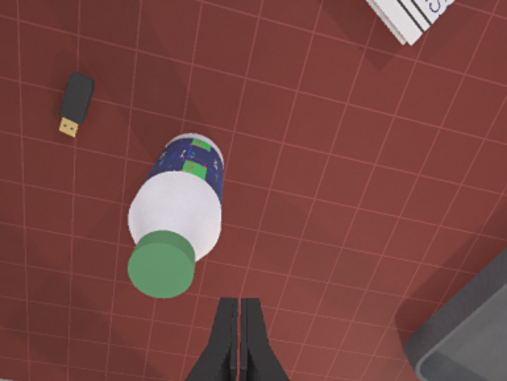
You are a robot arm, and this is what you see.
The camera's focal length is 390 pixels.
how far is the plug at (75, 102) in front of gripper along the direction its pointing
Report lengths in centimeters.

Roughly 21.0 cm ahead of the tips.

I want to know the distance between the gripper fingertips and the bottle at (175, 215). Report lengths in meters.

approx 0.089 m

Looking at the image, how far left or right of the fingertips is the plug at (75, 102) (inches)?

Maybe 4.9 in left.

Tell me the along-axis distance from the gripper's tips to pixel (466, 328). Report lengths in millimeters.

About 232 mm along the axis.

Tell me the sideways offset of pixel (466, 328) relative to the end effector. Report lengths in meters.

Looks like 0.242 m right.

